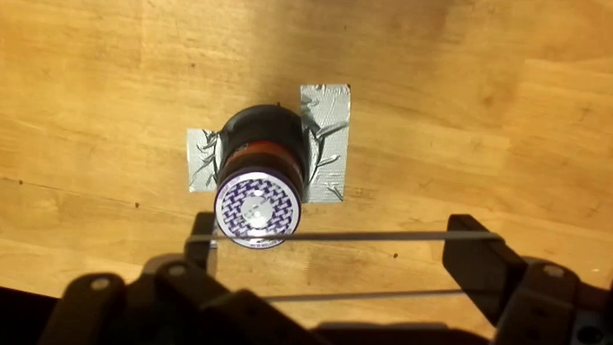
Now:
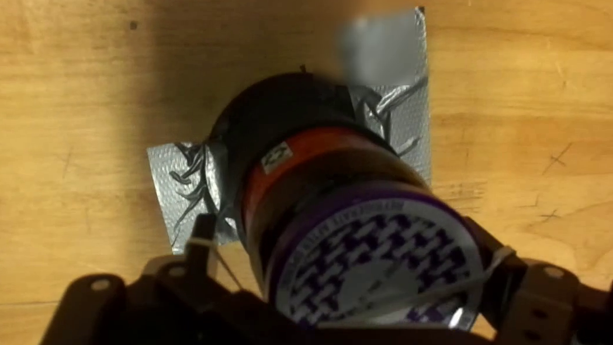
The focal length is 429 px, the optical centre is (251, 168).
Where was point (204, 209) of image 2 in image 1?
[211, 169]
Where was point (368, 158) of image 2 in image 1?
[274, 157]
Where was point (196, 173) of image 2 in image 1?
[210, 148]
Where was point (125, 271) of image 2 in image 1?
[161, 193]
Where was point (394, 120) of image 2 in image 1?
[326, 142]
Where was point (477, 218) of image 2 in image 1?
[370, 211]
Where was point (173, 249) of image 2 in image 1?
[190, 187]
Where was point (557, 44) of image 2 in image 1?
[428, 120]
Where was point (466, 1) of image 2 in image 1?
[375, 86]
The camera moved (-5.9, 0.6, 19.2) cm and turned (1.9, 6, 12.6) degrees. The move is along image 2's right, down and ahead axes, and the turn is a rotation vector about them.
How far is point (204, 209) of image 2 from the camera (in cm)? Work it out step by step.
In image 1: (211, 169)
Lens distortion: small
Corrected for the turn = (211, 169) rotated by (-1.9, -6, -12.6) degrees = (168, 197)
Shift in x = 168 - 204 = -36 px
Pixels from centre = 168 - 251 = -83 px
Depth = (focal length * move right - pixels from centre * move ahead) / shift = (429 * (-5.9) - (-83) * 19.2) / (-36) = (-2531.1 - (-1593.6)) / (-36) = -937.5 / (-36) = 26.0 cm
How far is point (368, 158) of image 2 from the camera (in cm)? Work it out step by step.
In image 1: (274, 157)
Lens distortion: small
Corrected for the turn = (274, 157) rotated by (-1.9, -6, -12.6) degrees = (228, 171)
Shift in x = 228 - 368 = -140 px
Pixels from centre = 228 - 251 = -23 px
Depth = (focal length * move right - pixels from centre * move ahead) / shift = (429 * (-5.9) - (-23) * 19.2) / (-140) = (-2531.1 - (-441.6)) / (-140) = -2089.5 / (-140) = 14.9 cm
